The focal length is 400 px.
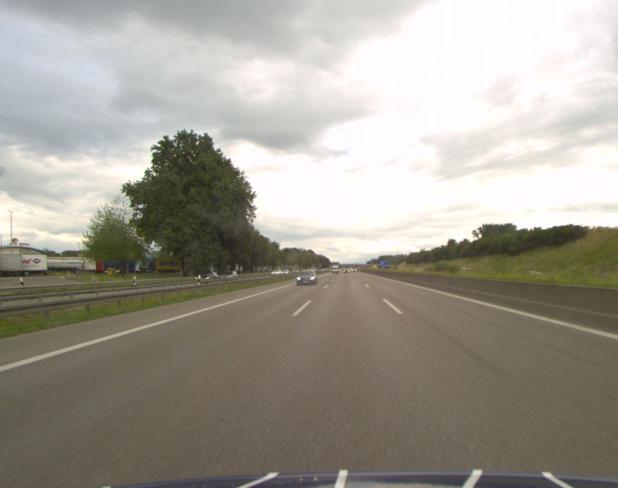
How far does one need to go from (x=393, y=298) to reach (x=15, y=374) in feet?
52.5

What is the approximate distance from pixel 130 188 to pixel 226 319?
56644 millimetres

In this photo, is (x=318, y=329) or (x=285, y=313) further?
(x=285, y=313)

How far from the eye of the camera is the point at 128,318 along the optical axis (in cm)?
1489

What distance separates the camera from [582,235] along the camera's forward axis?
7028 cm

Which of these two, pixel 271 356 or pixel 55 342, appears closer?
pixel 271 356

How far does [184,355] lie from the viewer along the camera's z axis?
8.05 meters

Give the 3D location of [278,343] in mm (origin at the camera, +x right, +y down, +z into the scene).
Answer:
(-677, 2257, 8931)

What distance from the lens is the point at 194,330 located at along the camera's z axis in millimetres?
11312

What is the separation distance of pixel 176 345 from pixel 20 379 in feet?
9.56

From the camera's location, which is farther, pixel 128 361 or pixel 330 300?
pixel 330 300

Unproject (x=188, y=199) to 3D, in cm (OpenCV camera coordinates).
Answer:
(-1852, -675, 6446)

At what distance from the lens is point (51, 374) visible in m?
6.98

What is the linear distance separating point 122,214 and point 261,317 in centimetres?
5556

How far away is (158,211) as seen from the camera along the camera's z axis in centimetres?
6383

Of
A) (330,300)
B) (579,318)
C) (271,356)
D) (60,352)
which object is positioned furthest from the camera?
(330,300)

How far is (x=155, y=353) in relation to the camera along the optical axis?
8.34 meters

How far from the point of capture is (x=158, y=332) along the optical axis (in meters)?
11.2

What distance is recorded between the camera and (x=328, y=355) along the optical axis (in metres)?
7.46

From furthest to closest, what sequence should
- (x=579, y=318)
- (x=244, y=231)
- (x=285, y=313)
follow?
(x=244, y=231) → (x=285, y=313) → (x=579, y=318)

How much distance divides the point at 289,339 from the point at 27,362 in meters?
5.09

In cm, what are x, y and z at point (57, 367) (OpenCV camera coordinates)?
(-451, 226, 746)

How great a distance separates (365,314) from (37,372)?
936 cm
